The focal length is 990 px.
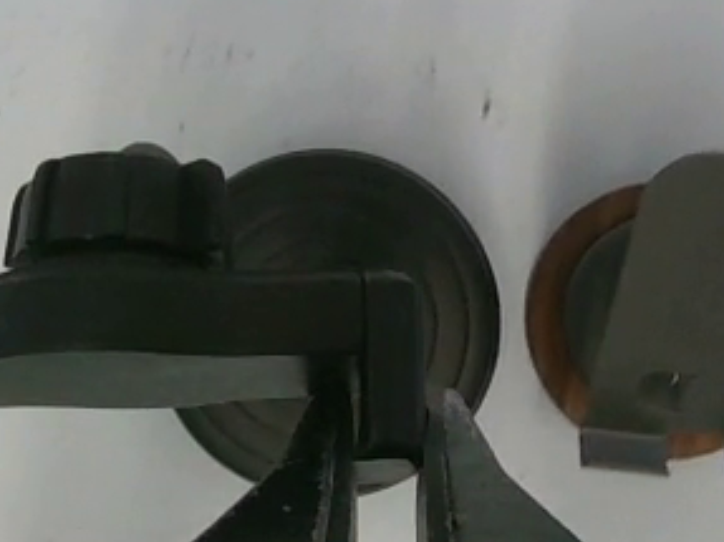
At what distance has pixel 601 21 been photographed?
344 mm

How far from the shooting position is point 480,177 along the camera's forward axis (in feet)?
1.113

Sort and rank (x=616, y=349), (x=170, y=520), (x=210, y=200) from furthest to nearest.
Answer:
(x=170, y=520) > (x=616, y=349) > (x=210, y=200)

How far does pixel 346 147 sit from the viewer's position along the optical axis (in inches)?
13.47

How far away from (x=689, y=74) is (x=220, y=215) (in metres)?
0.258

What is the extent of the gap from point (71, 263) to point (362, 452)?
41 mm

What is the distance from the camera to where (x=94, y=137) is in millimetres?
345

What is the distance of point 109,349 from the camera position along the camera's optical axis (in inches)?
4.43

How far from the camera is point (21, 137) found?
1.136 feet

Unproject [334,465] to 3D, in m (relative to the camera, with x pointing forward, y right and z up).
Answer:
(0.109, -0.003, -0.022)

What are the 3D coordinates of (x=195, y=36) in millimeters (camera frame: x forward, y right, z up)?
(348, -58, 82)

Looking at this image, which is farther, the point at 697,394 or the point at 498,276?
the point at 498,276

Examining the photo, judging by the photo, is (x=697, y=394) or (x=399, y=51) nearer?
(x=697, y=394)

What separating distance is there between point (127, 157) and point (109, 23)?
0.244 metres

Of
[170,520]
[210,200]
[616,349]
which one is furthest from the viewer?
[170,520]

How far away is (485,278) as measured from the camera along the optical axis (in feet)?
1.084

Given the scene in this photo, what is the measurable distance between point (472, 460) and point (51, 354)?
4.9cm

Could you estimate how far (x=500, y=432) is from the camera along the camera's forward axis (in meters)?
0.329

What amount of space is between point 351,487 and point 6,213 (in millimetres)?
274

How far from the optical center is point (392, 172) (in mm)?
328

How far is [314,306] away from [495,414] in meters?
0.222

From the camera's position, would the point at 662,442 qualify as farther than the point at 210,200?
Yes

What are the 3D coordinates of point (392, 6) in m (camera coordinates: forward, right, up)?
(0.347, 0.011, 0.092)
